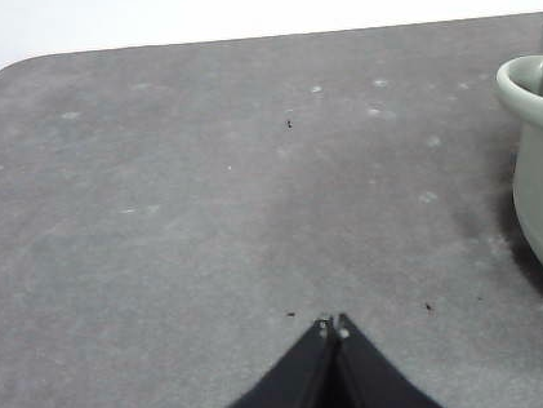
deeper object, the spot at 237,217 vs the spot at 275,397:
spot at 237,217
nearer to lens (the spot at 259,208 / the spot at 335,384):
spot at 335,384
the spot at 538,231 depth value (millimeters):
279
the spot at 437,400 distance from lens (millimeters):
249
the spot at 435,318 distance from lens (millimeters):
292
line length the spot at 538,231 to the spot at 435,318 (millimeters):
67
